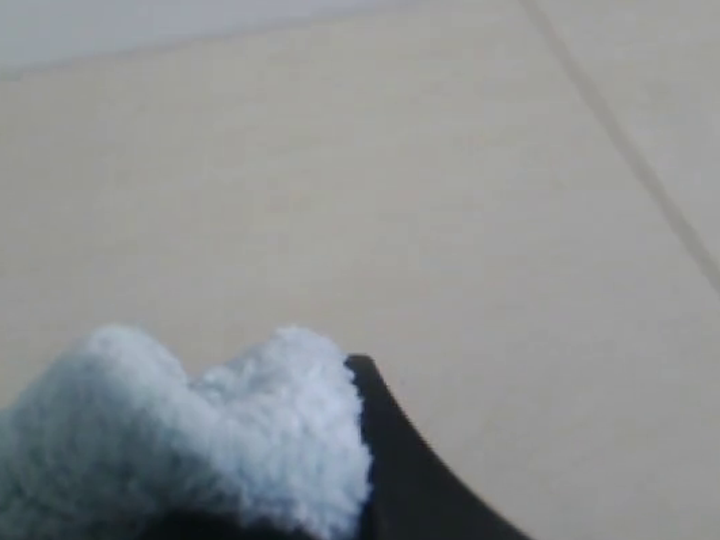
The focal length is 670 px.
Prompt: Which of the spot at pixel <19, 16> or the spot at pixel <393, 315> is the shorter distance from the camera?
Response: the spot at pixel <393, 315>

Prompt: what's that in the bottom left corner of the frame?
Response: It's a fluffy, pale blue piece of fabric that looks like a towel or cloth.

Prompt: Give me the depth of the point at <346, 187>. (Unit: cm)
Response: 38.8 centimeters

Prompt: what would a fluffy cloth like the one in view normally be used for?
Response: Wiping or drying things

Prompt: The spot at pixel <61, 14> and the spot at pixel <625, 403>: which of them is farther from the lens?
Response: the spot at pixel <61, 14>

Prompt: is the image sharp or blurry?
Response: It's soft and blurry overall, with little fine detail on the pale surface.

Prompt: Is the spot at pixel <208, 274> at a shallower depth than the spot at pixel <650, 22>? Return a boolean.
Response: true

